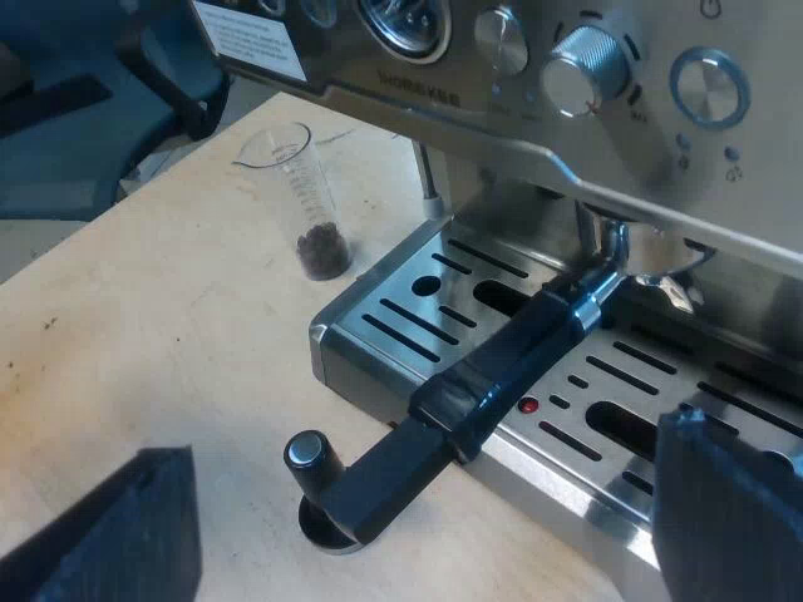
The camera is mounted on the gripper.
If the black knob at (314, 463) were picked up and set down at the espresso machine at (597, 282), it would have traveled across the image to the right.
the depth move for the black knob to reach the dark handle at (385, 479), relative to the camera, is closer
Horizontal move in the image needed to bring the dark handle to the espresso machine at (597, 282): right.
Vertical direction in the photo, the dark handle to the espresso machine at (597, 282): up.
